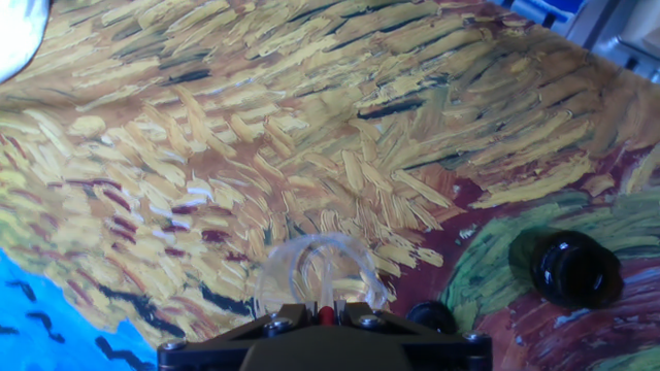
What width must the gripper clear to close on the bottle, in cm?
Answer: 5.8 centimeters
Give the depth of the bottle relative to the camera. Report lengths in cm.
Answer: 31.1 centimeters
